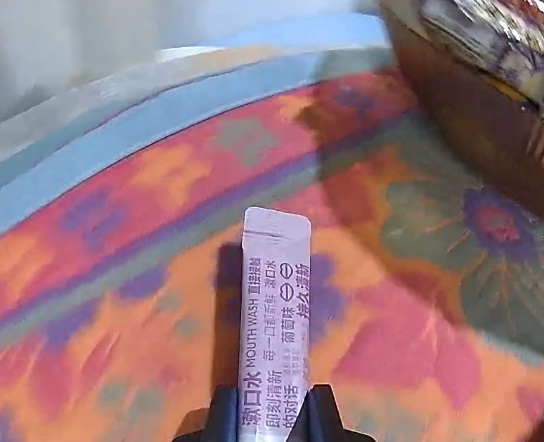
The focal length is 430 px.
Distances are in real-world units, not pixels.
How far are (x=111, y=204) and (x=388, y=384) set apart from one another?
128 mm

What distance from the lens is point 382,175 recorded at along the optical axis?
0.20 m

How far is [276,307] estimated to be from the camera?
0.12 meters

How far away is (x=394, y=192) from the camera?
0.635 feet

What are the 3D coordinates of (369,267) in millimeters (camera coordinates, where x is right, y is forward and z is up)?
(38, 166, -18)

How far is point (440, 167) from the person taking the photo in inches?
8.17

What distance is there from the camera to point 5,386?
0.409ft

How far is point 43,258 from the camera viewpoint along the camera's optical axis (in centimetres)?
15.9

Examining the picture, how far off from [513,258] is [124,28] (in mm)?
230

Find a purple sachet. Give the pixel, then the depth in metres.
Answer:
(270, 325), 0.119 metres

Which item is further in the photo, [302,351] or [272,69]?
[272,69]

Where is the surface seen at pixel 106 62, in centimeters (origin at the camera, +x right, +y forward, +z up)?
(-9.2, 22.3, 9.3)

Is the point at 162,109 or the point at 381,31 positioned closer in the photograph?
the point at 162,109

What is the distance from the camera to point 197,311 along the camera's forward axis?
149mm

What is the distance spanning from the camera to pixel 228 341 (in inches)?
5.58

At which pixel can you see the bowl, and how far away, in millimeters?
(506, 135), 135 millimeters

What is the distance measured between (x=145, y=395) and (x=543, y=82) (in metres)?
0.20

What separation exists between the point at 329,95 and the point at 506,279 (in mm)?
129

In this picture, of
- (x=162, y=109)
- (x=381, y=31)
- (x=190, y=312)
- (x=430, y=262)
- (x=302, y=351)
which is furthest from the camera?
(x=381, y=31)
